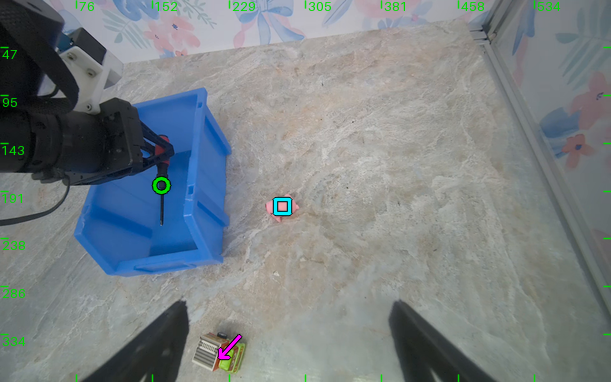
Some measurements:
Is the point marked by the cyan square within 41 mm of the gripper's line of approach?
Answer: no
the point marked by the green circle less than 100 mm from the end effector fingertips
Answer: no
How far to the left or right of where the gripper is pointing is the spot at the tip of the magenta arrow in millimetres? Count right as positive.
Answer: -79
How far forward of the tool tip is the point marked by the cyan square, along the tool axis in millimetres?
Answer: 215
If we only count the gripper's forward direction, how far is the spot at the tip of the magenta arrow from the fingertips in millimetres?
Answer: 80
